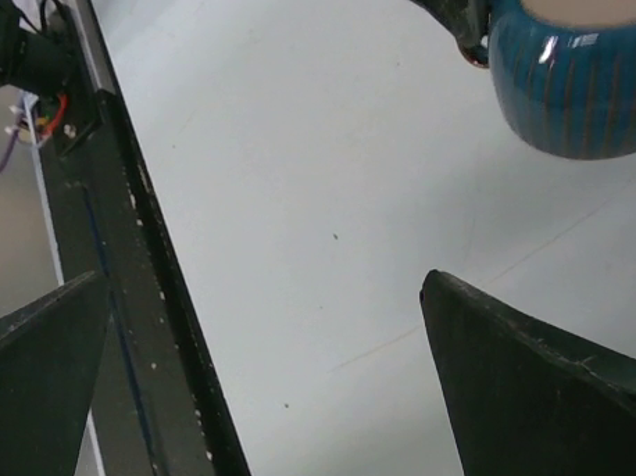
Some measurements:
Query: What's the straight-line gap from fingertip to the blue-grey textured mug?
Result: 150 millimetres
